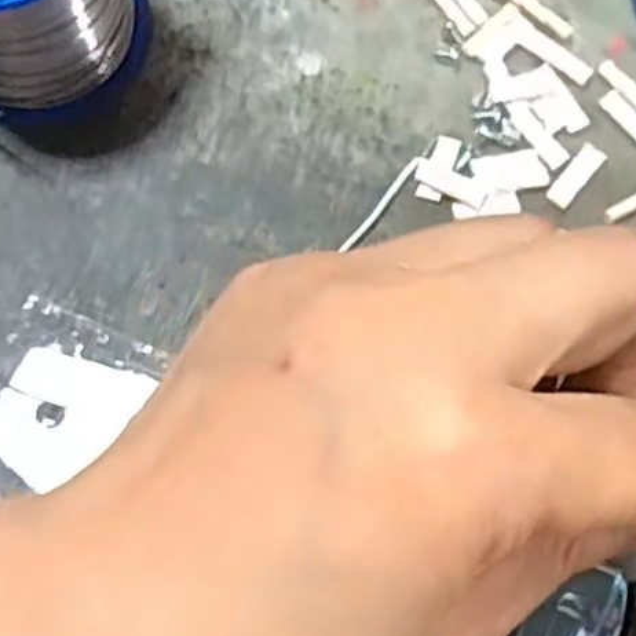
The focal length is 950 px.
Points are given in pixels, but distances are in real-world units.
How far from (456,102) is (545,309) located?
0.521 feet

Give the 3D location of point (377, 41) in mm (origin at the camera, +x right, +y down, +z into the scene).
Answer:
(19, -86, 295)

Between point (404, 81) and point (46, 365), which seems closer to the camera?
point (46, 365)

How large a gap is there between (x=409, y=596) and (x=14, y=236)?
7.35 inches

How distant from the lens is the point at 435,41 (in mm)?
294

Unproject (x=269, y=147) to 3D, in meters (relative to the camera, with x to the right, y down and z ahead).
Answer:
(-0.015, -0.051, 0.285)

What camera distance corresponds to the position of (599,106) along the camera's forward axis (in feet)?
0.953

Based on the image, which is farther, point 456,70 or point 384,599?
point 456,70

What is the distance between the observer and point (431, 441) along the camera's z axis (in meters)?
0.126

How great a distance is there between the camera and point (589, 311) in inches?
5.78

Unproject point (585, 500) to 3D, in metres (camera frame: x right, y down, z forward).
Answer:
(0.038, 0.026, 0.134)

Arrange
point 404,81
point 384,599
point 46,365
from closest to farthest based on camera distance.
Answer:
point 384,599 < point 46,365 < point 404,81

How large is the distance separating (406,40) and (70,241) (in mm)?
120

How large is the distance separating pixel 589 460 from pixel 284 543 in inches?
1.74

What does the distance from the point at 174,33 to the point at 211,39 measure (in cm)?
1.2

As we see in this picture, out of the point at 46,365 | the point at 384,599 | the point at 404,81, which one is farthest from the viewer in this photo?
the point at 404,81

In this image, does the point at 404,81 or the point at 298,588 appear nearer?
the point at 298,588

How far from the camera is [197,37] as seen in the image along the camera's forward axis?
0.965ft

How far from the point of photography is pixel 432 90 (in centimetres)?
29.1

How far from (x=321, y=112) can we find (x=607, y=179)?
0.089m

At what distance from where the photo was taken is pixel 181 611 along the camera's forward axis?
0.136 metres

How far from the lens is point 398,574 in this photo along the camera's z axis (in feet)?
0.420

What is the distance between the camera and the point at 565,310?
14.6cm
